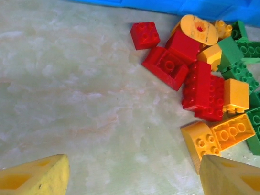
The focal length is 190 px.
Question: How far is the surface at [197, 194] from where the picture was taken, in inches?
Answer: About 9.4 in.

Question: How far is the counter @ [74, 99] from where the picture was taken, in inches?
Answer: About 8.9 in.

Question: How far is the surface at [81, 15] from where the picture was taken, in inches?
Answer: About 10.1 in.

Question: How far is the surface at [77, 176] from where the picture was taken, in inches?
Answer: About 8.2 in.

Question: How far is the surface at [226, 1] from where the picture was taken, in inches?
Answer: About 10.2 in.

